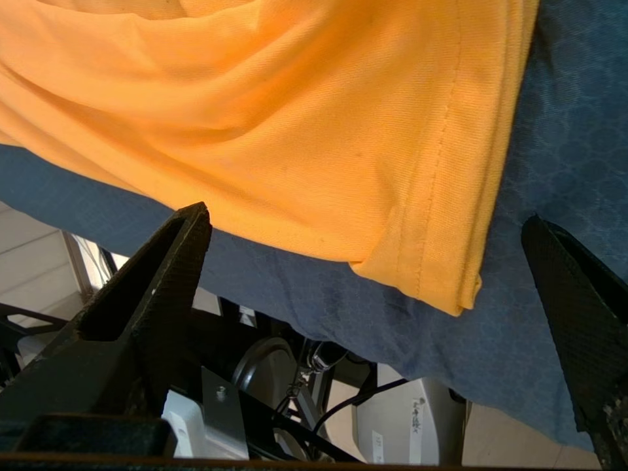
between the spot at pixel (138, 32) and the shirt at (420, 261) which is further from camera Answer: the spot at pixel (138, 32)
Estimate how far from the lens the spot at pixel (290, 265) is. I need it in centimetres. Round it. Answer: approximately 21 cm
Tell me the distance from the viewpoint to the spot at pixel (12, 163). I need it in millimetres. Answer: approximately 304 mm
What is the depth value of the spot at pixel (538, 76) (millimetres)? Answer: approximately 106 mm
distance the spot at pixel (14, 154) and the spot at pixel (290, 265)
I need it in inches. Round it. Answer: approximately 9 in
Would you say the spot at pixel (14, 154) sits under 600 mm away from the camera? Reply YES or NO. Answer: YES
